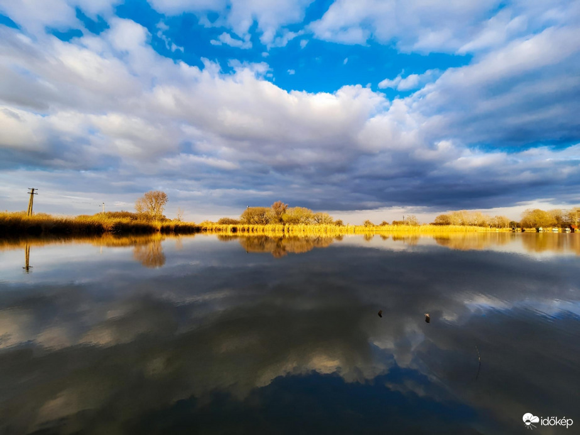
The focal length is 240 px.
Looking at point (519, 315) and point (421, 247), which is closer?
point (519, 315)

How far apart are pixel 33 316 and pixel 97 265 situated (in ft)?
19.3

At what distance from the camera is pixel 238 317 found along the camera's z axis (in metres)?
4.96

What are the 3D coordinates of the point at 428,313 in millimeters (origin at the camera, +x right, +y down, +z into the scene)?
(3133, 2162, 5449)

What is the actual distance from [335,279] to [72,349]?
22.5ft

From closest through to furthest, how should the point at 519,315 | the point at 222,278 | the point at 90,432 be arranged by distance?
the point at 90,432 → the point at 519,315 → the point at 222,278

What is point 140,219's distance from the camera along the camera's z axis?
1775 inches

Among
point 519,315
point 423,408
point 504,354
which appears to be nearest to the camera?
point 423,408

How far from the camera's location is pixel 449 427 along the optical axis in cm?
236

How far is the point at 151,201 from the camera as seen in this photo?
5116cm

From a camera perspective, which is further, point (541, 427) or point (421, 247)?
point (421, 247)

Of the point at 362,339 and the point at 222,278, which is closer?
the point at 362,339

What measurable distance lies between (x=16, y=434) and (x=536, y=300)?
32.6 ft

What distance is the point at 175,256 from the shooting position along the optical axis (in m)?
13.3

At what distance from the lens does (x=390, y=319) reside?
510 centimetres

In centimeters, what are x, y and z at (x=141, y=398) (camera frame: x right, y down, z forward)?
(-164, 199, 266)

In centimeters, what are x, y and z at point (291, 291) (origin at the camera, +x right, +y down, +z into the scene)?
(4, 211, 691)

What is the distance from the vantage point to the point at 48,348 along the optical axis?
143 inches

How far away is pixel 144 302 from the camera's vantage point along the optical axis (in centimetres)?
572

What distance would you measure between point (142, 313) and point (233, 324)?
6.81 ft

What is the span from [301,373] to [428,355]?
2.02 meters

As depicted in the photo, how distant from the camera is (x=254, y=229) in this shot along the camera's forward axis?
5341 centimetres

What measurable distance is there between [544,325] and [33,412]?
317 inches
